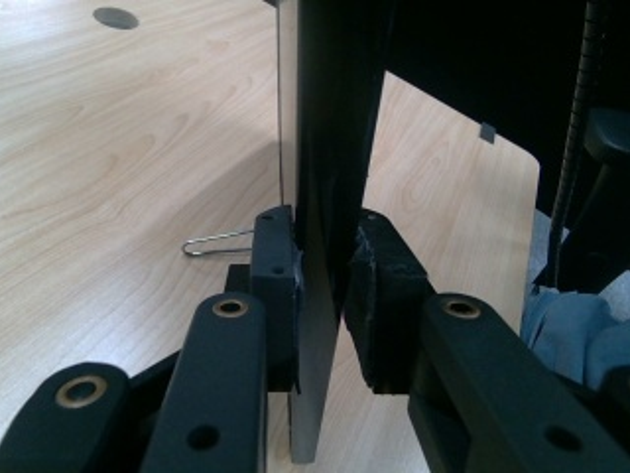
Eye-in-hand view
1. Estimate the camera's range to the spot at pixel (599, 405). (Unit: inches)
It's about 2.5 inches away.
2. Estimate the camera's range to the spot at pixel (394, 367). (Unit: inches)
It's about 3.4 inches away.
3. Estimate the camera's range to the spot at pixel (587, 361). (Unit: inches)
It's about 14.1 inches away.
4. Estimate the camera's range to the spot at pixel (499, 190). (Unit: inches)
It's about 20.3 inches away.
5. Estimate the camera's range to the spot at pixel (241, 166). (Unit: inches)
It's about 14.7 inches away.
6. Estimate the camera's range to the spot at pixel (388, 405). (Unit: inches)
It's about 10.9 inches away.
